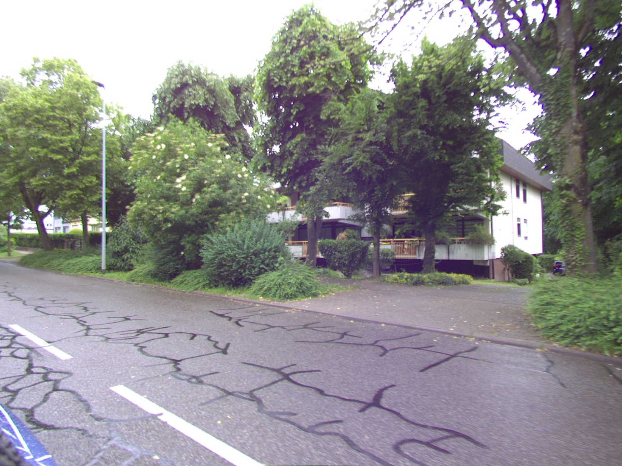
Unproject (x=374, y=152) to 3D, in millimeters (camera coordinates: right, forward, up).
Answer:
(2176, 13213, 2670)

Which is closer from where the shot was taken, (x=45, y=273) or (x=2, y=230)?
(x=45, y=273)

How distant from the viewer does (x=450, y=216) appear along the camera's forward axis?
1522 centimetres

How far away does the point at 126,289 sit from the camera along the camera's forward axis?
12995 millimetres

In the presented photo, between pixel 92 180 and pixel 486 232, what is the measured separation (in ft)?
68.8

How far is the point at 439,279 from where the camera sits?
44.2 ft

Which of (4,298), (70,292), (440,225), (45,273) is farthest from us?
(45,273)

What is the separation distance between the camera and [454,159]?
13328 millimetres

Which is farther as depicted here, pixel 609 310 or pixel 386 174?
pixel 386 174

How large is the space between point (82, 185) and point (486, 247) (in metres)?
21.4

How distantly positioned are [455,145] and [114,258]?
629 inches

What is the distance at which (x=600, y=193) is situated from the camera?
257 inches

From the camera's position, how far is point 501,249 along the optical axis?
2212cm

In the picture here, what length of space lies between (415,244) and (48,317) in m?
19.9

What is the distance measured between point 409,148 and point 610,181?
6.38 m

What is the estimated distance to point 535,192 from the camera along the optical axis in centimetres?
3302

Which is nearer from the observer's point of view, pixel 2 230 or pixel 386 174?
pixel 386 174

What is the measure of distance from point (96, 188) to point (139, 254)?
16.3 ft

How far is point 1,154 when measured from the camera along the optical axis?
24.9 m

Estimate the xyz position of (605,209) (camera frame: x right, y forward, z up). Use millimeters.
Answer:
(27393, 35361, 2173)

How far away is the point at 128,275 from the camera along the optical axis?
17.4 metres

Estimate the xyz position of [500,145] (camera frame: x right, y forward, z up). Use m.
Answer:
(7.31, 14.77, 3.26)

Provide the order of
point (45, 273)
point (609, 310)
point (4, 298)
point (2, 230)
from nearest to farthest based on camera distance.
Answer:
1. point (609, 310)
2. point (4, 298)
3. point (45, 273)
4. point (2, 230)
